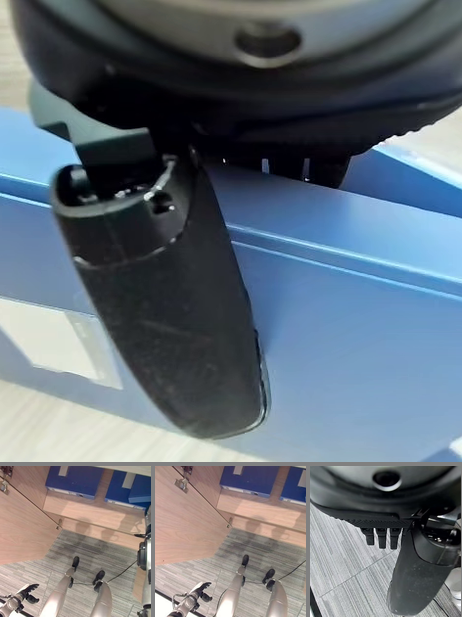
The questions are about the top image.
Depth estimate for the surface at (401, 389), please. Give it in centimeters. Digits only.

9.9

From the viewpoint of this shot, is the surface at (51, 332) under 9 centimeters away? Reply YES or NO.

NO.

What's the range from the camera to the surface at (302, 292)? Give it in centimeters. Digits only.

8.2

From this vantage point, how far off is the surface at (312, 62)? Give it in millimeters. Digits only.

43

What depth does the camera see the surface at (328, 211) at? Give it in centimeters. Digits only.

7.8

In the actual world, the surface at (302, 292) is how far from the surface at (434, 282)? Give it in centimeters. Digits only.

3.4

